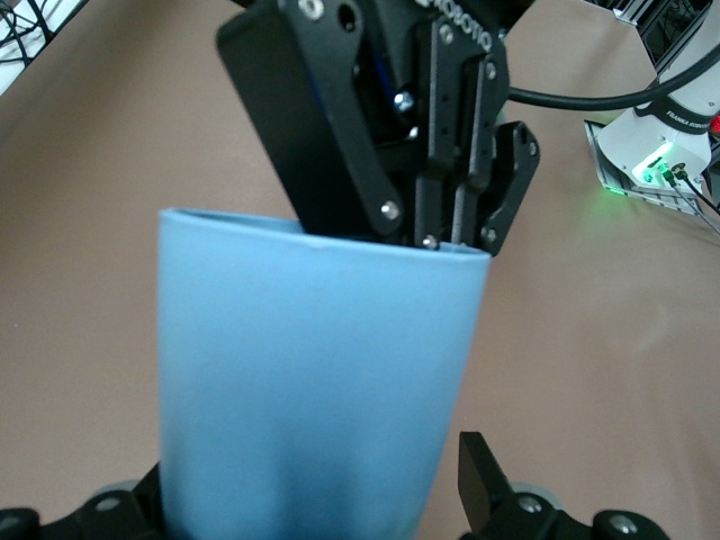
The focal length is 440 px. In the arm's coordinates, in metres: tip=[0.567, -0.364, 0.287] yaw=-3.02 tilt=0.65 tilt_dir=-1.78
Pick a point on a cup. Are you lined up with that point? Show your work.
Cup: at (315, 381)
Where the gripper would land if lowered straight down: (336, 439)
Offset right in the picture ≈ -0.019 m
Offset up in the picture ≈ -0.001 m
Picture right, in the arm's axes = (cos(yaw), sin(yaw)) = (cos(-3.02), sin(-3.02)) = (-0.993, -0.121)
Picture up, in the arm's axes = (-sin(yaw), cos(yaw)) = (0.121, -0.993)
Move = offset right × picture right + offset up × picture up = -0.019 × (-0.993, -0.121) + (-0.001) × (0.121, -0.993) = (0.019, 0.003) m
New position = tip + move = (0.567, -0.364) + (0.019, 0.003) = (0.586, -0.361) m
Length of the move = √(0.019² + 0.003²) = 0.019 m
Lined up (within 0.02 m)? 0.019 < 0.02, so yes
